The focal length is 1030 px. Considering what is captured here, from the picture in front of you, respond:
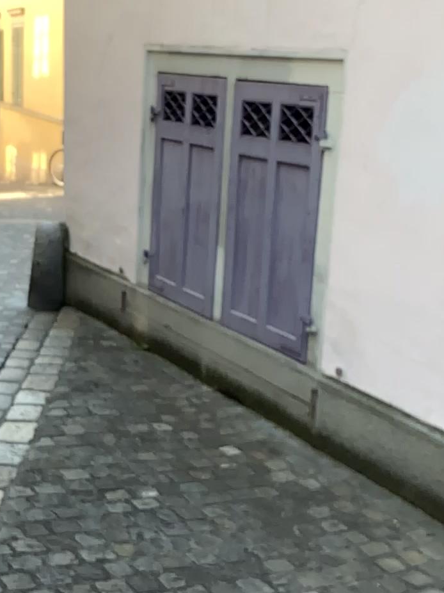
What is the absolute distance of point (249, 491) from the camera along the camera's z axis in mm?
3770

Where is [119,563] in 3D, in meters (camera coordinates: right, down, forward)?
(-0.30, 0.80, 3.04)

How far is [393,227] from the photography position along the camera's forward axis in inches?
151

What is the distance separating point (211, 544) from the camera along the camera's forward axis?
327 cm

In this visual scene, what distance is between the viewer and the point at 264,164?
4.59 m

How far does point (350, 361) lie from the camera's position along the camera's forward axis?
4131 millimetres

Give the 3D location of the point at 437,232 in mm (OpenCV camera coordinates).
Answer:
(744, -222, 3651)

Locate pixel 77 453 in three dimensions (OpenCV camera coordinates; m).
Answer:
(-0.56, 0.60, 3.90)

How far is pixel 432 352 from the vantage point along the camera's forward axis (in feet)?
12.2

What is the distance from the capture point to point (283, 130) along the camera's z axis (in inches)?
175

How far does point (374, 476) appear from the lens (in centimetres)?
393

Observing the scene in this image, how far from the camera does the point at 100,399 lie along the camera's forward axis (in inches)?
181
